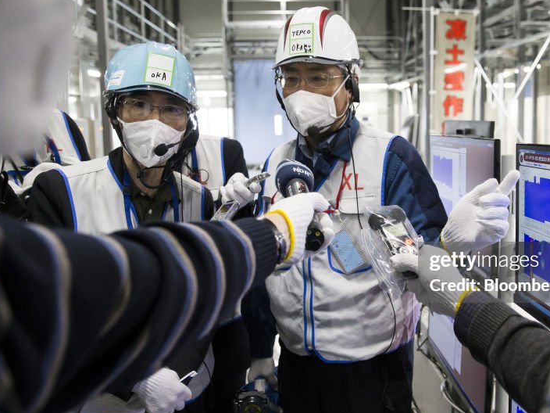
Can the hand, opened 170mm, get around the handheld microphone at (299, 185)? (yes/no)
yes
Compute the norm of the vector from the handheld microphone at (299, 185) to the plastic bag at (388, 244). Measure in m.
0.236m
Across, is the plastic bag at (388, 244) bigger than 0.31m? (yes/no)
no
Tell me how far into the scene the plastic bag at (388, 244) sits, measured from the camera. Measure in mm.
1214mm
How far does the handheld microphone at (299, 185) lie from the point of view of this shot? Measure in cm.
122.7cm
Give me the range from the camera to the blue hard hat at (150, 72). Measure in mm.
1380mm
